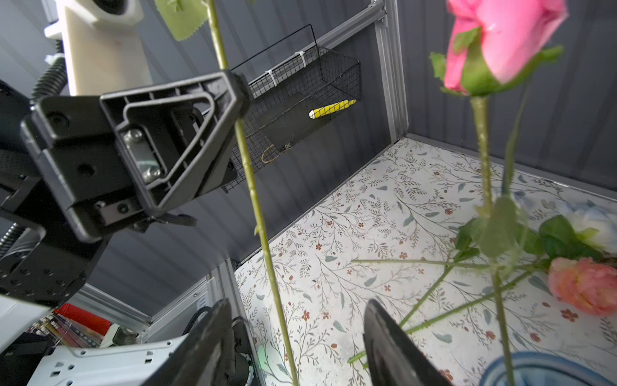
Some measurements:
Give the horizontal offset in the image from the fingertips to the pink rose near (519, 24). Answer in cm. The left/right gap between the gripper fingers and the pink rose near (519, 24) measures 10.7 cm right.
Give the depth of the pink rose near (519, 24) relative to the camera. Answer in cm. Seen from the camera, the pink rose near (519, 24) lies at a depth of 10.2 cm.
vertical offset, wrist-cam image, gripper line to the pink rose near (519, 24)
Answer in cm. In the wrist view, the vertical jog that puts the tool tip in line with the pink rose near (519, 24) is 10.6 cm up.
